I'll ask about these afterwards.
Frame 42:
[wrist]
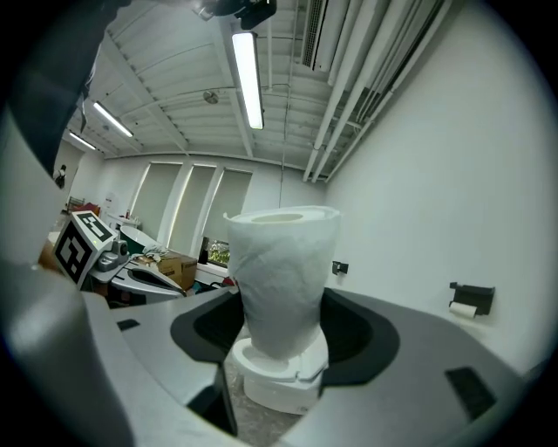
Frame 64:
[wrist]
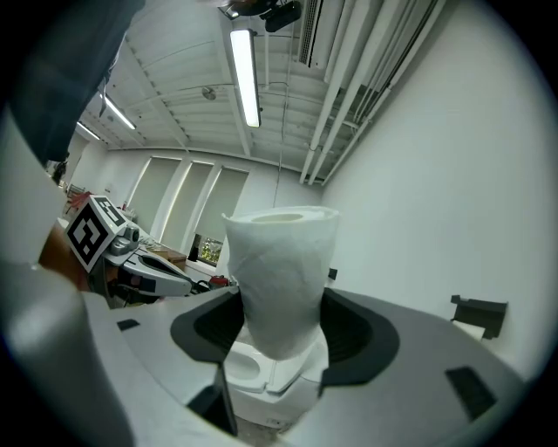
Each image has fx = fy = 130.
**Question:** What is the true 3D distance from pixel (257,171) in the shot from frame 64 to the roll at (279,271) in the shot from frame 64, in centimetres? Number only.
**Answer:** 277

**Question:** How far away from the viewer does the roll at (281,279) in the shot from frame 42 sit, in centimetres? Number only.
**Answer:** 8

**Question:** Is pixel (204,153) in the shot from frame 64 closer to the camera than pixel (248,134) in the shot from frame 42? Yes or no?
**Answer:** no

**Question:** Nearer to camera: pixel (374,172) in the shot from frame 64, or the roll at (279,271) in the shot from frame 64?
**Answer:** roll at (279,271) in the shot from frame 64

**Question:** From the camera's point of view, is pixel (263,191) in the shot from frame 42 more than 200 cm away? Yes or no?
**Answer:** yes

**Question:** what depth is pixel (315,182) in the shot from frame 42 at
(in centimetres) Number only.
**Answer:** 254

